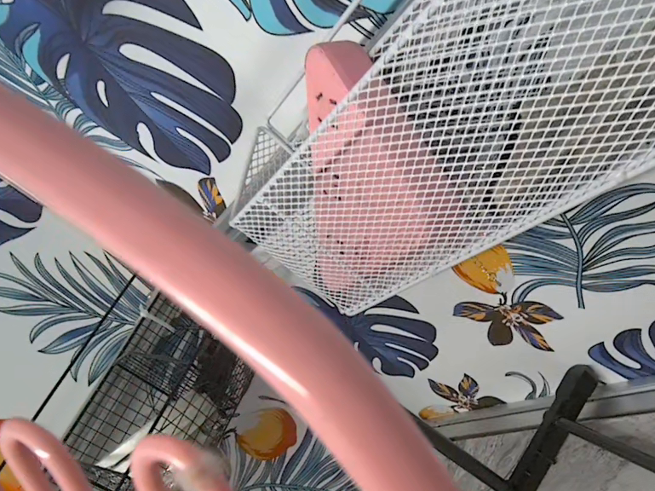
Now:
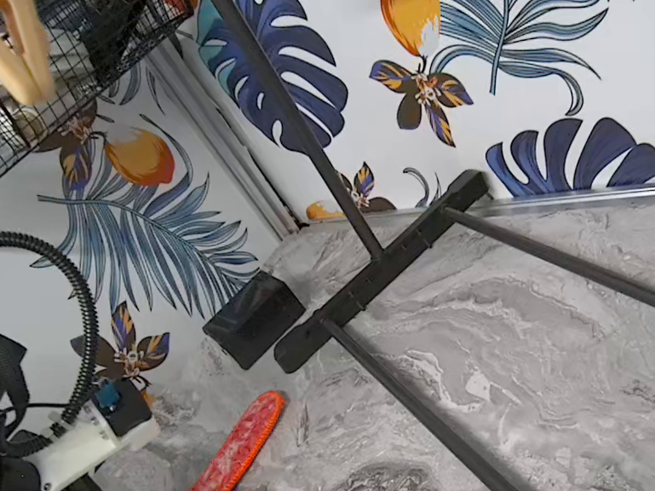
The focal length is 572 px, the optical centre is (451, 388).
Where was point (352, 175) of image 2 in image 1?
[455, 384]
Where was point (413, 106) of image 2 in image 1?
[502, 328]
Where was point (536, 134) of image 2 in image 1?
[639, 331]
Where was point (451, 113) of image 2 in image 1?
[543, 328]
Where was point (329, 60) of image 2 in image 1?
[411, 310]
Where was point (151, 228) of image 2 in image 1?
out of view
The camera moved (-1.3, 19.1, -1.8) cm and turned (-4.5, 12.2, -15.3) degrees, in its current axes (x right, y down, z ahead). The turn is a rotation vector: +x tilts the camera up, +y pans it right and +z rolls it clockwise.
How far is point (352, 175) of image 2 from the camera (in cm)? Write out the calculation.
Match in image 1: (455, 384)
Lens distortion: small, but non-square pixels can throw off triangulation
Depth by eye: about 80.3 cm
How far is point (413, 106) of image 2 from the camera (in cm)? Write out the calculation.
Match in image 1: (502, 328)
Lens distortion: small, but non-square pixels can throw off triangulation
Depth by eye: about 66.3 cm
